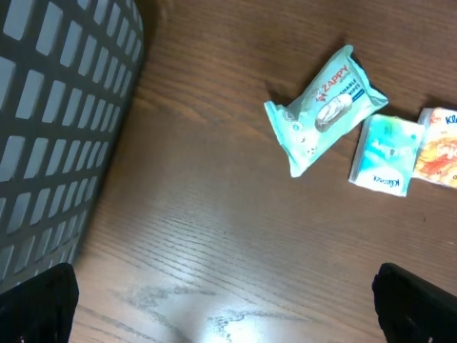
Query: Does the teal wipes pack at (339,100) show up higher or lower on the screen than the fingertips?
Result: higher
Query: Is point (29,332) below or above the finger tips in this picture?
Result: below
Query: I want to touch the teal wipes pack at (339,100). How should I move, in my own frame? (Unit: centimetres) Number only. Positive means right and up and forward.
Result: (+11.2, +0.4, +22.6)
